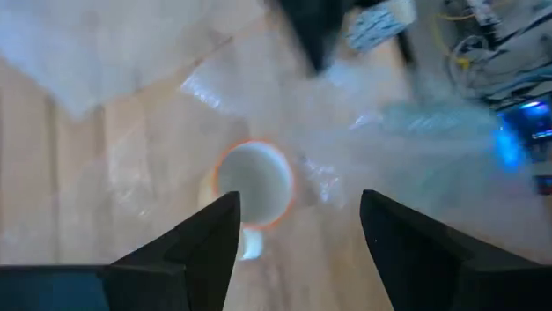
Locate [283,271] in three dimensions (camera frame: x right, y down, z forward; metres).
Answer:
(0.011, 0.154, 0.375)

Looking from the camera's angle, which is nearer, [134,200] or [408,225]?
[408,225]

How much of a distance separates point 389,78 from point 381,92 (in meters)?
0.051

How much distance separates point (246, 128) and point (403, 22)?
0.331 metres

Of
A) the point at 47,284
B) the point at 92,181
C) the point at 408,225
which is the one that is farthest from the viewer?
the point at 92,181

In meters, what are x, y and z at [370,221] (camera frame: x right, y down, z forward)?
(0.032, 0.023, 0.097)

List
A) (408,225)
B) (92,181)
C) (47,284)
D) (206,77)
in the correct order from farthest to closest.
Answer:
(206,77)
(92,181)
(408,225)
(47,284)

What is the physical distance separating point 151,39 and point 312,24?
10.95 inches

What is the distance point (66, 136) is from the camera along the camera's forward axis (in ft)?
0.996

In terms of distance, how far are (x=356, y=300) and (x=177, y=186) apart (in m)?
0.303

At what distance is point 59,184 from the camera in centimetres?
28.9

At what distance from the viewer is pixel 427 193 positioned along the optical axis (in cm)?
55.5

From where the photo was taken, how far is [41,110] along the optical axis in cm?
30.0

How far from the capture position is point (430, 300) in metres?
0.066

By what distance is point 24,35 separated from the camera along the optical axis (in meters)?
0.313

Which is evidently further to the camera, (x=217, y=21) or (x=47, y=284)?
(x=217, y=21)

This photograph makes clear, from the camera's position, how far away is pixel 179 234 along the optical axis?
0.067 meters

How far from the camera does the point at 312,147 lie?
455 millimetres

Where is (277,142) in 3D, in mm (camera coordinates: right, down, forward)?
(3, -20, 427)

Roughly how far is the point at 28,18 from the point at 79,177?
0.194 m

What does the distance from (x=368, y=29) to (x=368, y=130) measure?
0.593ft

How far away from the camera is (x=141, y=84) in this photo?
1.171 feet
